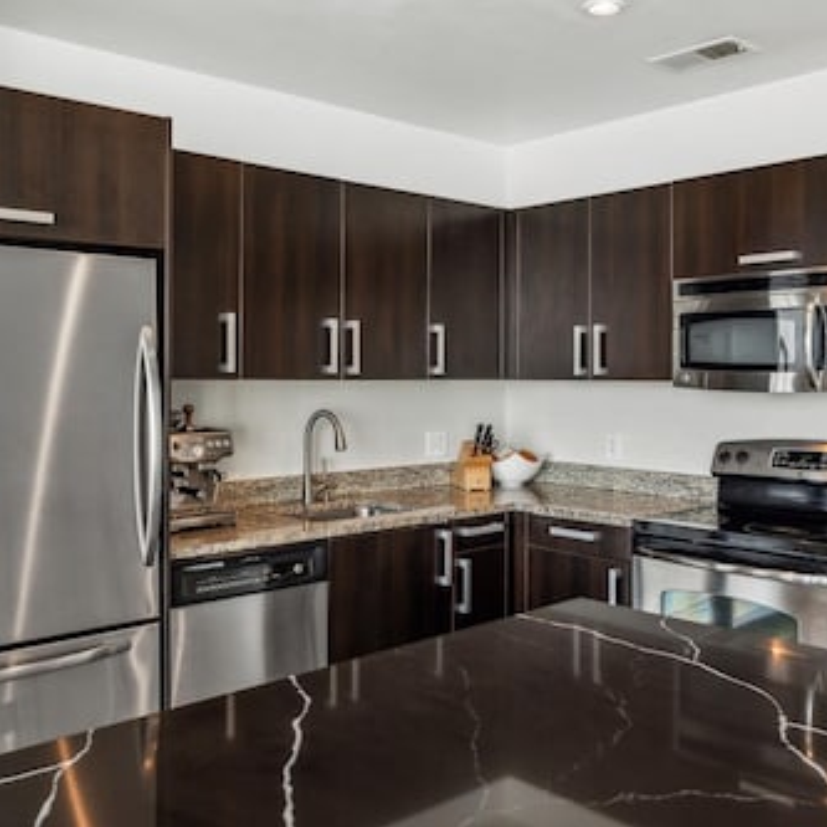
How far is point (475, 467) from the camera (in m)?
4.348
